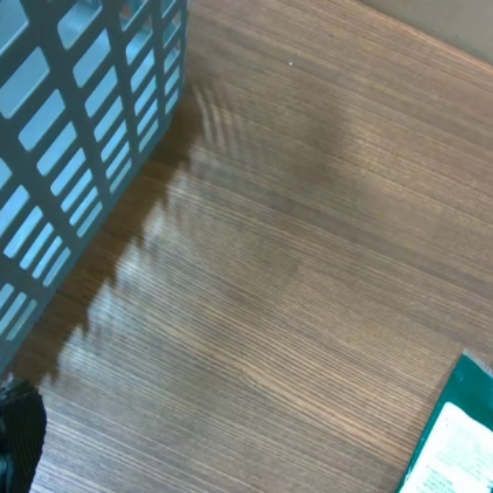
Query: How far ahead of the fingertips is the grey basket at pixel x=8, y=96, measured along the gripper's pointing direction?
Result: Approx. 9.4 cm.
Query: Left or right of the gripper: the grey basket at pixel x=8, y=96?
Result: Left.
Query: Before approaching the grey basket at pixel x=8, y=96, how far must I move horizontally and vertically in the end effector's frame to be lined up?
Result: Left 9.5 cm, then up 5.1 cm.
